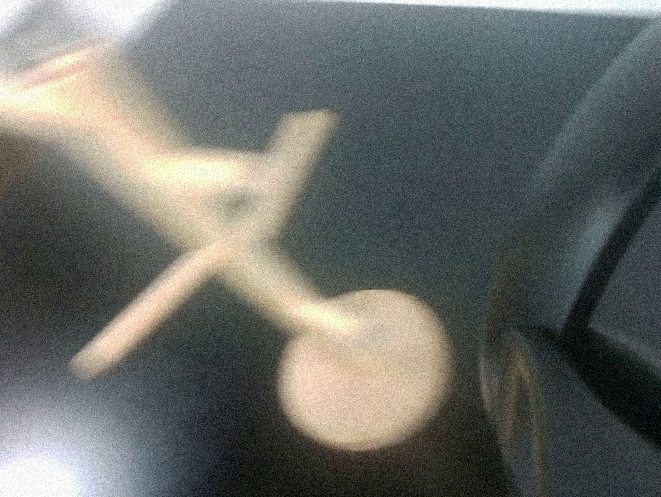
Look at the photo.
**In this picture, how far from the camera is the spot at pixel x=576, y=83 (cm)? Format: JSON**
{"answer_cm": 50.6}

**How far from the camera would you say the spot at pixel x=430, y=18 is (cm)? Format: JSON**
{"answer_cm": 62.5}

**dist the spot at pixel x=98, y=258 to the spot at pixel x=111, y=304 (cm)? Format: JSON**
{"answer_cm": 6.7}

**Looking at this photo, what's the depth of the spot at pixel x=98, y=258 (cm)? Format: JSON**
{"answer_cm": 61.0}

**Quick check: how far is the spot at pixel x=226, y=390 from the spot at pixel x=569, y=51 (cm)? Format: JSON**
{"answer_cm": 39.5}

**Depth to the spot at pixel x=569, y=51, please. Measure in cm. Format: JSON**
{"answer_cm": 53.0}

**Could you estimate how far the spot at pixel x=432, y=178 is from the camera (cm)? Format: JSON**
{"answer_cm": 50.6}

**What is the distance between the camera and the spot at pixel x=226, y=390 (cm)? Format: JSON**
{"answer_cm": 46.3}

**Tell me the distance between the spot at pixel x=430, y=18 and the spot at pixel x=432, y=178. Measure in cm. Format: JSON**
{"answer_cm": 21.1}

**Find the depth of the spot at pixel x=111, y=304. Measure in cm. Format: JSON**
{"answer_cm": 56.5}

